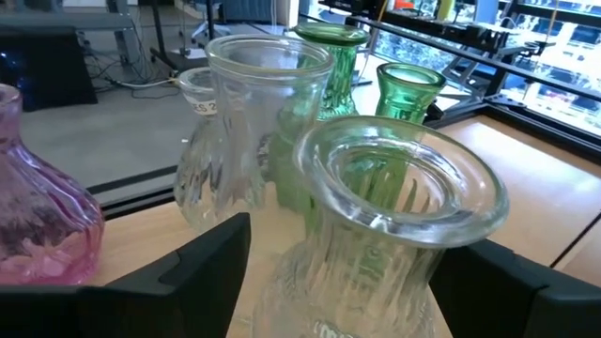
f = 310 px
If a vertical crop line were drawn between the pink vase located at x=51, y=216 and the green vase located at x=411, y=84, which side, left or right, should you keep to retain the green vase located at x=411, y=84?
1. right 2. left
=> 1
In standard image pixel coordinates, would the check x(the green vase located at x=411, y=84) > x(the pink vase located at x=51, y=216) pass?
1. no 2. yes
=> 2
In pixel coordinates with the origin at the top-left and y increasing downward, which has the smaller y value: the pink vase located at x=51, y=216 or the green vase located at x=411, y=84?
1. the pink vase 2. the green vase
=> 2
